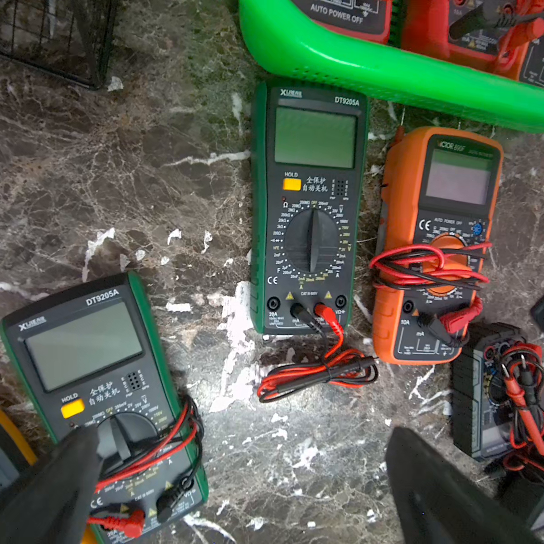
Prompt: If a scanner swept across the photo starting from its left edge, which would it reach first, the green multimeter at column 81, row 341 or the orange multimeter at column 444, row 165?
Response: the green multimeter

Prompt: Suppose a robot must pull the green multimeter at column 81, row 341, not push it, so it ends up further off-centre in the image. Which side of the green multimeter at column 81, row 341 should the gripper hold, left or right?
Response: left

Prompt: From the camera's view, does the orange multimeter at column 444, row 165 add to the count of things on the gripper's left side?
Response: no

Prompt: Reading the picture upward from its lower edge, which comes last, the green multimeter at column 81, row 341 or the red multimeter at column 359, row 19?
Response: the red multimeter

